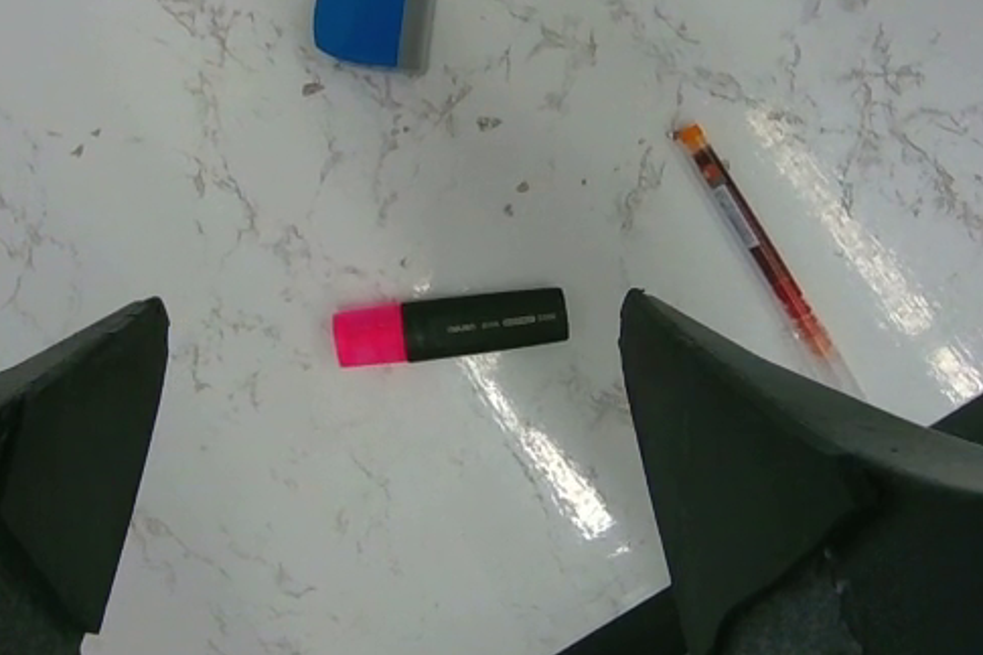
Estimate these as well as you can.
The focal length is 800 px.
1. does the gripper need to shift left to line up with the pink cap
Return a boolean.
true
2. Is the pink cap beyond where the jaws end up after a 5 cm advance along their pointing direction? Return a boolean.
true
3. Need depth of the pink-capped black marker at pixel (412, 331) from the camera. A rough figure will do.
36 cm or so.
